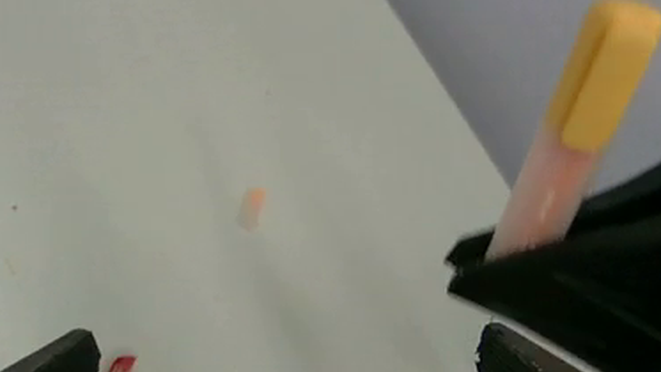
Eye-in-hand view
Query: What would you say the width of the yellow-orange pen cap at pixel column 621, row 34 is? Roughly is fine. Answer in a sentence.
Result: In reality, the yellow-orange pen cap at pixel column 621, row 34 is 2cm wide.
Query: Guess how far the yellow-orange pen cap at pixel column 621, row 34 is from the lens. Roughly is fine. Answer in a sentence.
Result: The camera's distance to the yellow-orange pen cap at pixel column 621, row 34 comes out to 20cm.
Query: The yellow-orange pen cap at pixel column 621, row 34 length? Roughly is fine. Answer in a sentence.
Result: Measured along its longest side, the yellow-orange pen cap at pixel column 621, row 34 is about 5cm.
